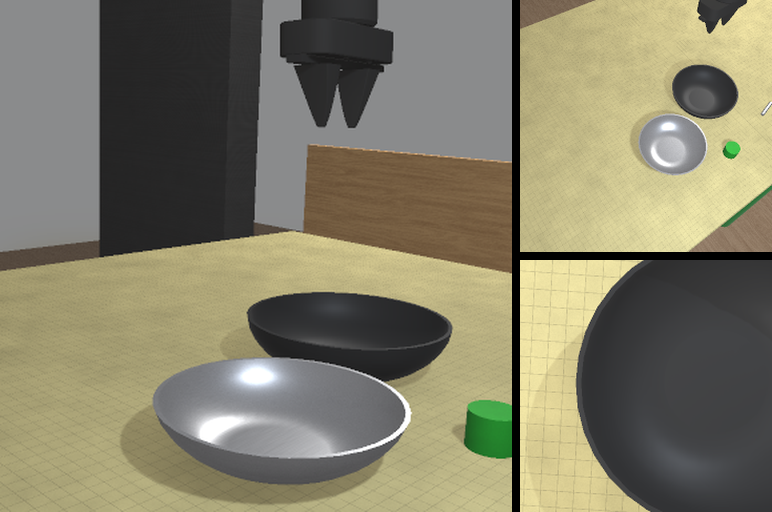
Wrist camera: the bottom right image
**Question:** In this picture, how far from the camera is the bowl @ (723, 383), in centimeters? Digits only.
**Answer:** 33.6

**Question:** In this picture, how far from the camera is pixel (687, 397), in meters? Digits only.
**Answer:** 0.337

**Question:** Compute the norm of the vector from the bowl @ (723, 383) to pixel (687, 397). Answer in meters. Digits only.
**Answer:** 0.024

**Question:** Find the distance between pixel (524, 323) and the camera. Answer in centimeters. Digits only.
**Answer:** 34.0

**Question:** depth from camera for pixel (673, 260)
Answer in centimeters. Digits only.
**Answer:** 30.5

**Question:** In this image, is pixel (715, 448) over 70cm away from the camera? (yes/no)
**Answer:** No

